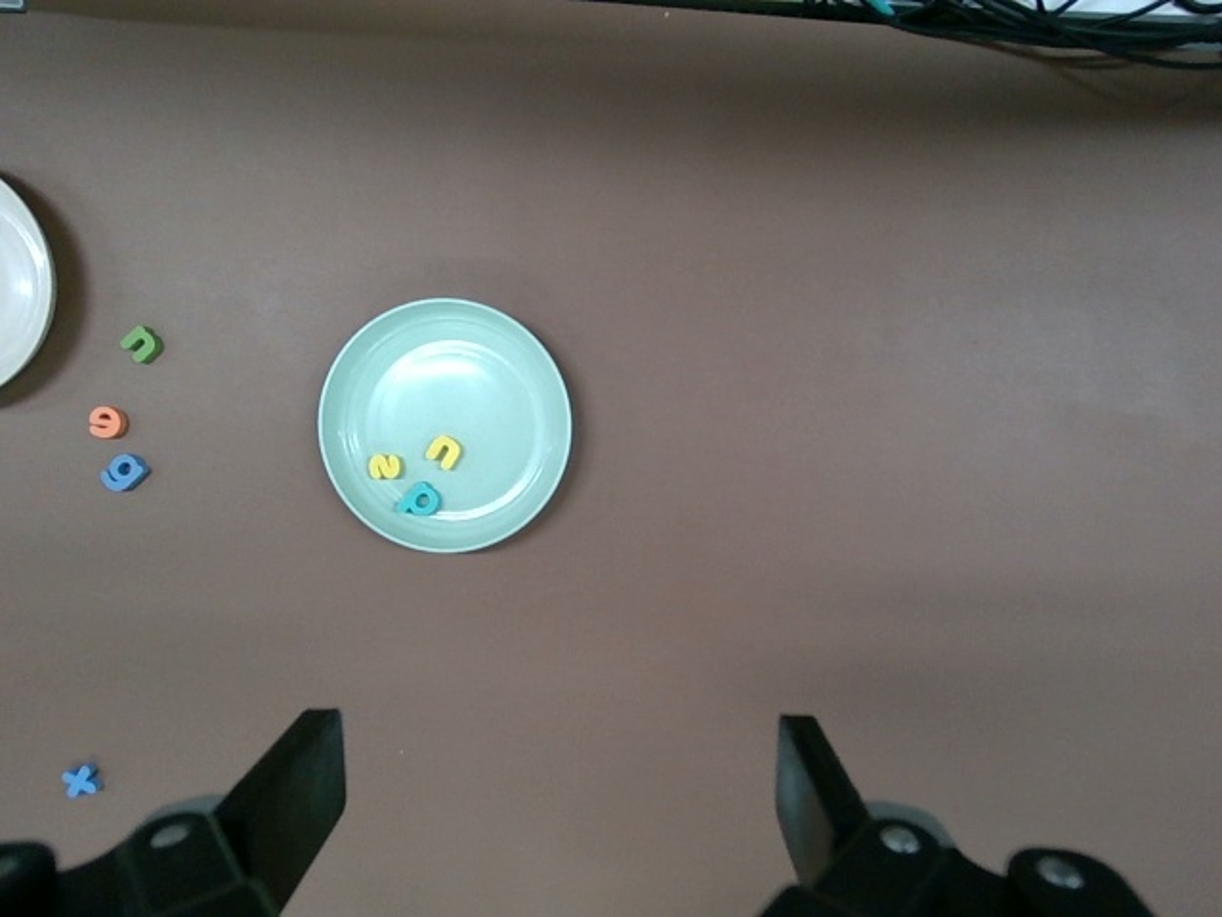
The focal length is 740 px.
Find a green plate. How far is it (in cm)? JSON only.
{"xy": [497, 383], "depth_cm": 59.5}
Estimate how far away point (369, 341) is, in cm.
58.1
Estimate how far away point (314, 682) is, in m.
0.62
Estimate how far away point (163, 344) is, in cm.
60.2
